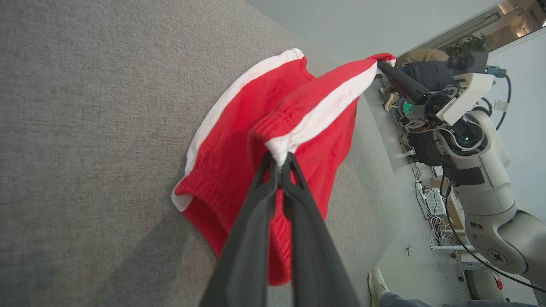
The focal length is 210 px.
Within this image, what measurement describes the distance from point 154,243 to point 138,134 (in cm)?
7.1

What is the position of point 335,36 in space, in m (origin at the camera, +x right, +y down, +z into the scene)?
(0.259, -0.452, 0.846)

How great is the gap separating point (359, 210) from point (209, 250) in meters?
0.299

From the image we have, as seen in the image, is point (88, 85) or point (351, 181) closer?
point (88, 85)

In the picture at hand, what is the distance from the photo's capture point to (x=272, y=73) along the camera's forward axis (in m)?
0.257

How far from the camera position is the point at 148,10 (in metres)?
0.172

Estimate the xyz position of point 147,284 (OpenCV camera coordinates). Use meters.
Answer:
(-0.073, 0.081, 0.117)

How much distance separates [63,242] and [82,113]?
0.070 m

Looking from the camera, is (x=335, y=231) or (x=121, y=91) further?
(x=335, y=231)

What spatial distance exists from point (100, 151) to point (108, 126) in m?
0.016

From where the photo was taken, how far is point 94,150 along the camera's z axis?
0.116m

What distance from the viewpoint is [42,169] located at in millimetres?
98

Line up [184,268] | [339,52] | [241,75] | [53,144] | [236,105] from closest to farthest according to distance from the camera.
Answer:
[53,144] → [184,268] → [236,105] → [241,75] → [339,52]

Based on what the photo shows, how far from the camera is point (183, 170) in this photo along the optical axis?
0.496 ft

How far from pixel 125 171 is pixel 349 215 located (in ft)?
1.029

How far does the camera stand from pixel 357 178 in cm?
39.4

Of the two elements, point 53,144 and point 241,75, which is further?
point 241,75

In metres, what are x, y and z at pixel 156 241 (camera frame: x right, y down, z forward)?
(-0.072, 0.060, 0.126)

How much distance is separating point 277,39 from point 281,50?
0.021 metres

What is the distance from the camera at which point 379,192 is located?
479 millimetres

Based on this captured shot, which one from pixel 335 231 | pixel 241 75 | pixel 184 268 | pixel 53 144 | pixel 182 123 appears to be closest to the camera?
pixel 53 144

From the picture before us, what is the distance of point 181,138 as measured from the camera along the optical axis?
0.157 m

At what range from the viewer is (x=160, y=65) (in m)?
0.163
